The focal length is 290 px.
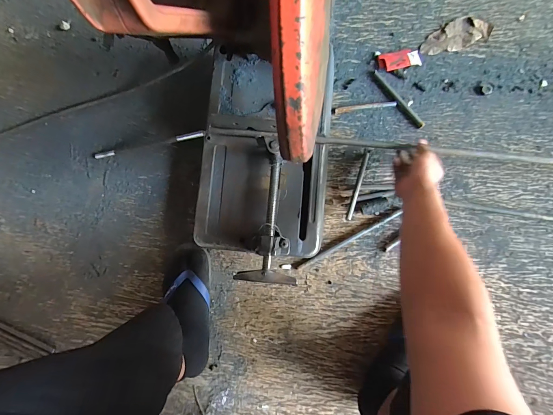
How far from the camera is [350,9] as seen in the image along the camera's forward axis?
65.7cm

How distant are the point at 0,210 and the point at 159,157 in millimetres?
419

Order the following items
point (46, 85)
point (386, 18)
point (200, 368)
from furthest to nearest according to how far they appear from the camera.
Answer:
point (46, 85), point (386, 18), point (200, 368)

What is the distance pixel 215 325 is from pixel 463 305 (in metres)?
0.495

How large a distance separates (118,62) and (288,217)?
0.576m

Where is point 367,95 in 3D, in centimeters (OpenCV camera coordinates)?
(20.0, -24.6, 63.2)

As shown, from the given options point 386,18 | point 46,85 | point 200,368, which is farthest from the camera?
point 46,85

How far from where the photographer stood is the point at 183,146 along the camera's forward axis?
2.156ft

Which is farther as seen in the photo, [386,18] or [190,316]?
[386,18]

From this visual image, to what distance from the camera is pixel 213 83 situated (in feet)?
1.969

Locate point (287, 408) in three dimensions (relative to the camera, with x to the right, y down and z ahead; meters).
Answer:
(0.023, 0.416, 0.593)

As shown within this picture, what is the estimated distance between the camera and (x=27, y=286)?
26.89 inches

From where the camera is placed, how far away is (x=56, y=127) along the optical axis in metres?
0.703

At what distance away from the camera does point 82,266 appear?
675 millimetres

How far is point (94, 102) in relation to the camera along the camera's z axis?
702 mm

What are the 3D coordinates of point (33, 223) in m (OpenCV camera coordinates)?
(-0.585, 0.038, 0.691)

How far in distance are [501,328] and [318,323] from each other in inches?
13.66

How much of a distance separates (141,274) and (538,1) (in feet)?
3.430

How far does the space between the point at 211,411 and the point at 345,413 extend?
0.279 meters

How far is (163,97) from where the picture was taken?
68.0cm

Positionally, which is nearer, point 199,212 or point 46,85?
point 199,212

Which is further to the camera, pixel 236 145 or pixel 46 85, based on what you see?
pixel 46 85

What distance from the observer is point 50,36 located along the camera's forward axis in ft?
2.432
